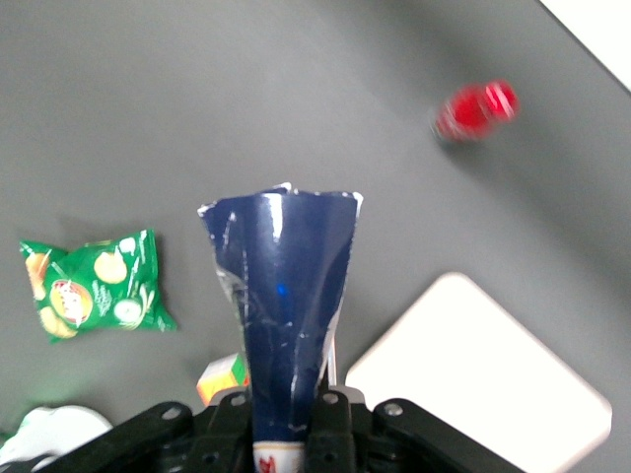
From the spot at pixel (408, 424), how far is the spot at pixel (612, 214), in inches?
20.0
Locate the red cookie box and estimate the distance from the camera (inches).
Not visible.
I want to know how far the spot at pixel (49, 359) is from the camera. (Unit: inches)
20.3
